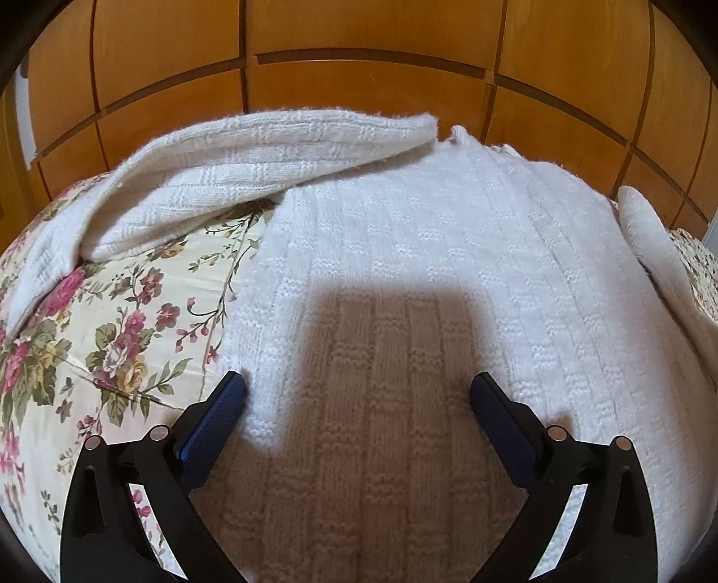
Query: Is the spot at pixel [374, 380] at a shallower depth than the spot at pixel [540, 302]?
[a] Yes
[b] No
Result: a
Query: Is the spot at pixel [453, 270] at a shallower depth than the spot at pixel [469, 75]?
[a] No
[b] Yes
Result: b
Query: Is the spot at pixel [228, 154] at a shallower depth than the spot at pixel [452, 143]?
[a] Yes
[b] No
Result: a
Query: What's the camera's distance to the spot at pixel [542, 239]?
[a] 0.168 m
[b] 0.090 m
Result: a
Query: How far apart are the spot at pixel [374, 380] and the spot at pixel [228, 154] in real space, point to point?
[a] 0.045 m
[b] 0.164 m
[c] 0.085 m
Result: b
